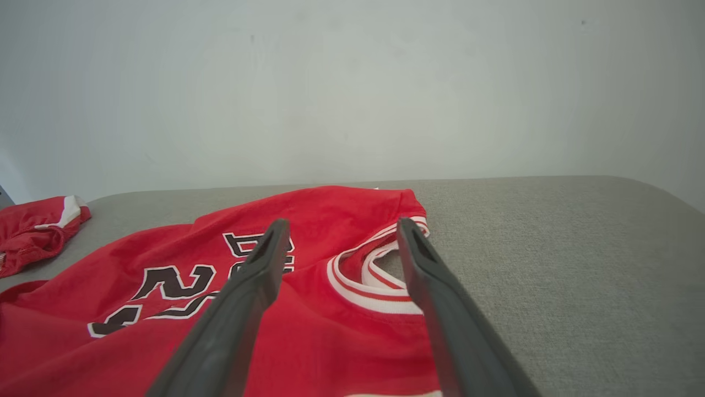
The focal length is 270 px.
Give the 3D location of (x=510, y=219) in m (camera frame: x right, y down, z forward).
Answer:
(0.169, 0.023, 0.286)

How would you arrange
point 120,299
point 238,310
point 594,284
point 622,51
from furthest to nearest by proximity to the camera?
point 622,51
point 120,299
point 594,284
point 238,310

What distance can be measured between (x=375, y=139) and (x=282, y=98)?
0.198 meters

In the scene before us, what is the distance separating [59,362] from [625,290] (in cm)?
40.7

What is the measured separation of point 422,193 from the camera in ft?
1.188

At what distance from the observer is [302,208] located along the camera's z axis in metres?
0.270

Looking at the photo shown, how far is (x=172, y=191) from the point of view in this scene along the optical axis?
1.619 feet

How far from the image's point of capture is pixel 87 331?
19.4cm

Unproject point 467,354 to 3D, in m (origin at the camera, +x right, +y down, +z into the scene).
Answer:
(0.026, 0.036, 0.061)

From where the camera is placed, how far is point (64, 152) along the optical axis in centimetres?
71.9

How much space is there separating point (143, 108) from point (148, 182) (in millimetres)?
203

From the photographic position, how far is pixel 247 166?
0.620 m

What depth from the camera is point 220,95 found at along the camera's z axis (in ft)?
1.813

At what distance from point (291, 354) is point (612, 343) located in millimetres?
203

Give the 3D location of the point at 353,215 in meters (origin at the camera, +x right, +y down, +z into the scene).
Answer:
(0.002, 0.018, 0.264)

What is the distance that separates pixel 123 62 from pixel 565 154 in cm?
90.2

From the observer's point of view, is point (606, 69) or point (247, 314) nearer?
point (247, 314)

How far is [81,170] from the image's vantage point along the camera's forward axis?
735mm

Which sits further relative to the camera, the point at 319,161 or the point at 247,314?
the point at 319,161

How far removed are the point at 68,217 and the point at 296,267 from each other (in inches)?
16.07

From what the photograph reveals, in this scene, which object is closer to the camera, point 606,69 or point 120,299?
point 120,299

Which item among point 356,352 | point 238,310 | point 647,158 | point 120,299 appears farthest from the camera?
point 647,158

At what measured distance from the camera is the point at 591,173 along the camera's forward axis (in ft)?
1.561
